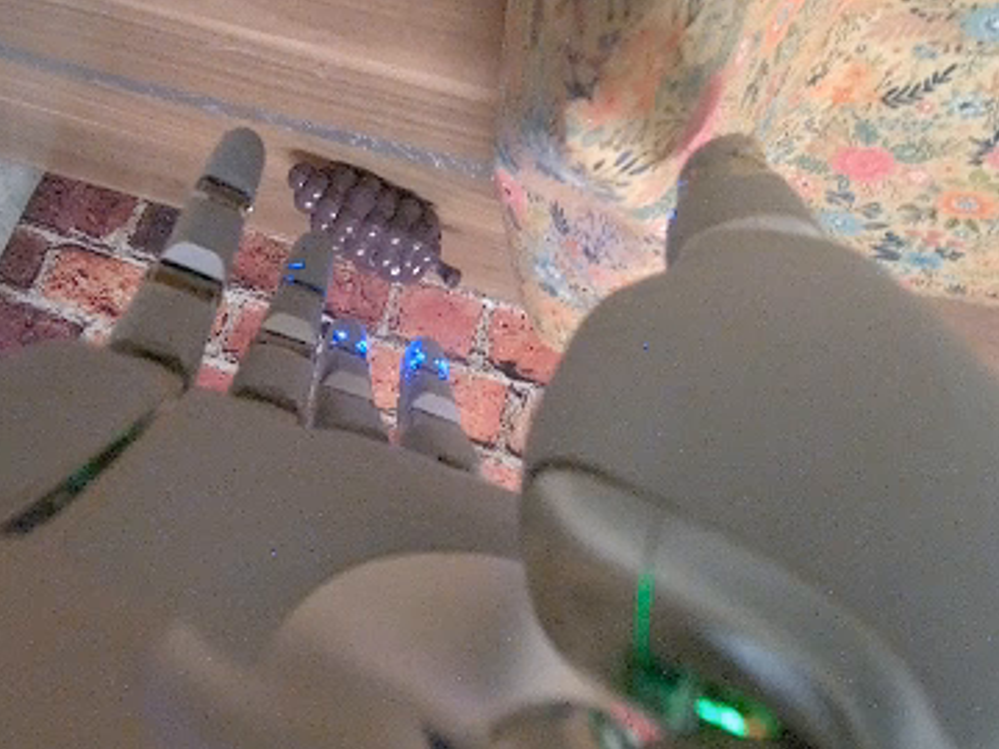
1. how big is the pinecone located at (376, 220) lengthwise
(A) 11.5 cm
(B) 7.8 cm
A
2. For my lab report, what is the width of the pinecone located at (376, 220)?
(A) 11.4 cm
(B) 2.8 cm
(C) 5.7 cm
C
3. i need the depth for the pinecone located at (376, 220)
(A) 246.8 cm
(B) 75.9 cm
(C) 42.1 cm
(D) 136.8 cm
C
